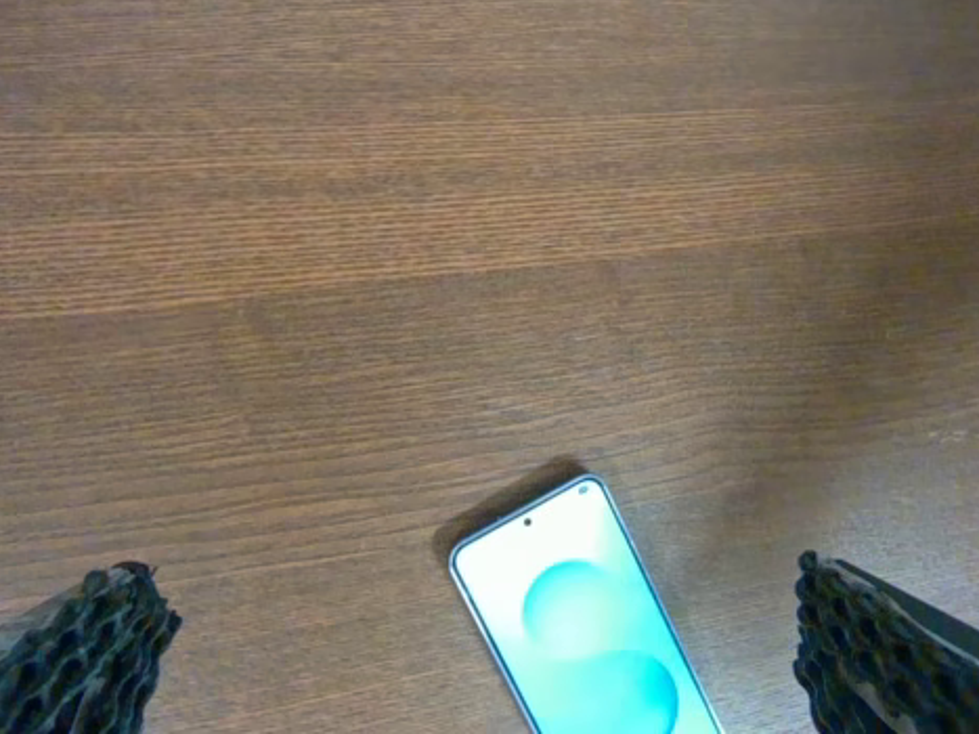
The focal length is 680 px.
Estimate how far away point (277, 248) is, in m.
0.257
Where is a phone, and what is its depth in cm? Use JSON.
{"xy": [550, 573], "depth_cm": 27.1}
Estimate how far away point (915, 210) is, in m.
0.317
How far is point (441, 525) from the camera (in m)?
0.271
